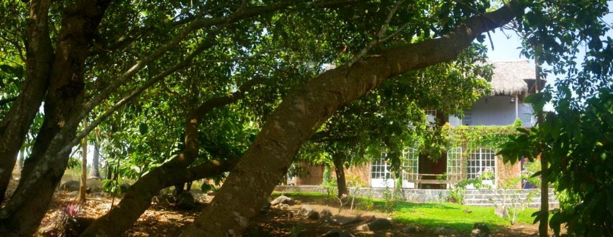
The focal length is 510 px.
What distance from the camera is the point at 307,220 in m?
11.0

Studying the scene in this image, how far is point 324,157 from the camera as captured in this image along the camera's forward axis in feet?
37.2

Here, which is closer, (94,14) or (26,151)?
(94,14)

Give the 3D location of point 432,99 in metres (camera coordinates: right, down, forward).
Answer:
(1.83, -0.27, 7.42)

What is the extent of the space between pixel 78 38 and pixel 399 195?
10.6 metres

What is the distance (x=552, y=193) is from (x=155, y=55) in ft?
40.7

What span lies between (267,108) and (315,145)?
1690mm

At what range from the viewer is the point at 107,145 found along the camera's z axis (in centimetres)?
1136

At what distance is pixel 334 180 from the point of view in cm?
1639

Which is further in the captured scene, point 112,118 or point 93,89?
point 112,118

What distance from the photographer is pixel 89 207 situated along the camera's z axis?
10023mm

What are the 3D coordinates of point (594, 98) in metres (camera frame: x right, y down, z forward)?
(1.72, -0.12, 3.06)

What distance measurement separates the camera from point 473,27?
4031 millimetres

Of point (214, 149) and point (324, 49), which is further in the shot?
point (214, 149)

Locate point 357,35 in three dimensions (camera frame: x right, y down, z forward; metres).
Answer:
(0.61, -1.00, 6.11)

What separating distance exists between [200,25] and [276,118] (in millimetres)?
2030

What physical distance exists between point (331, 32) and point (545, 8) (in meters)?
2.62

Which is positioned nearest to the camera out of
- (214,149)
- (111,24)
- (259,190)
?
(259,190)

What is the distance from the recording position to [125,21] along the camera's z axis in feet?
19.6

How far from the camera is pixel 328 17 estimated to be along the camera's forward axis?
254 inches

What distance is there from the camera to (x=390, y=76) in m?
3.41

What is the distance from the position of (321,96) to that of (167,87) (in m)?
4.87

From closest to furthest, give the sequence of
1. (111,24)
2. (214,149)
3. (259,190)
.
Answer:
(259,190), (111,24), (214,149)
